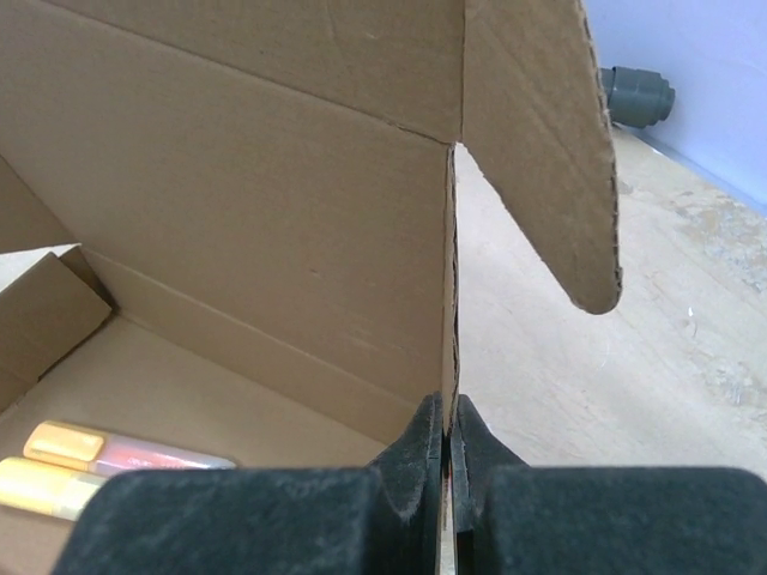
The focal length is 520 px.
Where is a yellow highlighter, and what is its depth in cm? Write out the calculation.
Location: (30, 485)
Edge pixels: (37, 511), (48, 465)
Apparent span = √((48 − 37)² + (511 − 465)²) = 47 px
True span ≈ 2.4 cm
Distance = focal length × true span / apparent span = 520 × 2.4 / 47 = 26.6 cm
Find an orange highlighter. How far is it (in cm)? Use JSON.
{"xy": [68, 446], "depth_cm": 29.1}
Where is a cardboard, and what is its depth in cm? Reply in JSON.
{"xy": [217, 140], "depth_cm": 15.3}
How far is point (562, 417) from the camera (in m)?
0.342
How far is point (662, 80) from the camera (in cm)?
48.3
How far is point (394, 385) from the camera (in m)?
0.238
